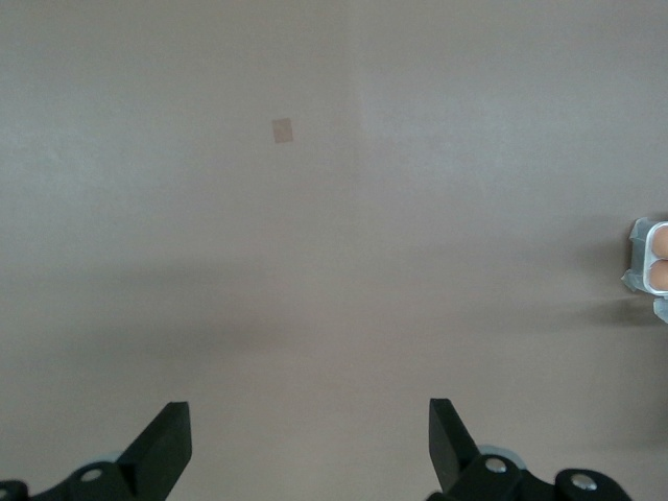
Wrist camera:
Need the farther of the surface at (x=273, y=74) and the surface at (x=306, y=449) from the camera.
[1] the surface at (x=306, y=449)
[2] the surface at (x=273, y=74)

1

i need the depth for the surface at (x=612, y=38)
[1] 51.8 cm
[2] 9.7 cm
[3] 29.6 cm
[4] 17.0 cm

1

camera to the surface at (x=267, y=339) distance pls
[1] 96.1 cm
[2] 281.7 cm
[3] 164.5 cm
[4] 56.1 cm

4

Distance of the surface at (x=634, y=146) from the lens?
[1] 151.7 cm
[2] 54.0 cm
[3] 90.5 cm
[4] 254.1 cm

2

